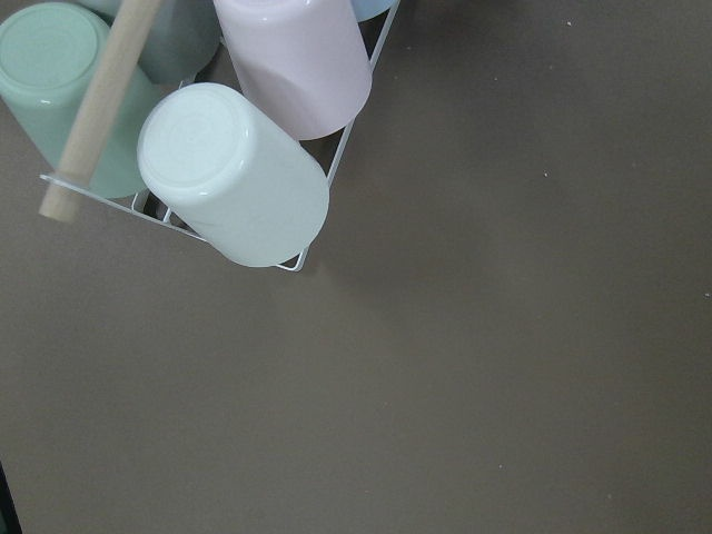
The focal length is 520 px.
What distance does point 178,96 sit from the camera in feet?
0.739

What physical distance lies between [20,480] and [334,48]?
0.382 meters

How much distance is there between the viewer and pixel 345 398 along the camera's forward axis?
36.5 cm

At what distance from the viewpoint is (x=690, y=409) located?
341 millimetres

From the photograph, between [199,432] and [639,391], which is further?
[199,432]

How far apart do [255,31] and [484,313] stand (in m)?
0.230

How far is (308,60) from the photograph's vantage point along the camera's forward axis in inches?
9.65

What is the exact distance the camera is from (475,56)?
14.63 inches

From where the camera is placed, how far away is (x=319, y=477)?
36.3 cm

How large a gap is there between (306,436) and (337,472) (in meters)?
0.033

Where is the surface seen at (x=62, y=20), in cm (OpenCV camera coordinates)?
(-13.6, -11.5, 23.7)

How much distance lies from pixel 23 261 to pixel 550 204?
0.394 metres

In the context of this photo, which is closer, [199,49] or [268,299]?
[199,49]

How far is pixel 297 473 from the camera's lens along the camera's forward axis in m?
0.365

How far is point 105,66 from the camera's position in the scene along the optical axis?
0.214 metres

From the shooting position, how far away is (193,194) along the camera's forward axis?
0.711ft

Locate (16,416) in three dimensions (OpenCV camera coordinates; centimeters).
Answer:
(-25.7, 11.1, 38.9)

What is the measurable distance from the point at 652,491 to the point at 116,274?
40.5 centimetres

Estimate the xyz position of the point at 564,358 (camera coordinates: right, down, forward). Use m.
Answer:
(0.141, 0.060, 0.352)

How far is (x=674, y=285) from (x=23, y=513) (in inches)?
19.46
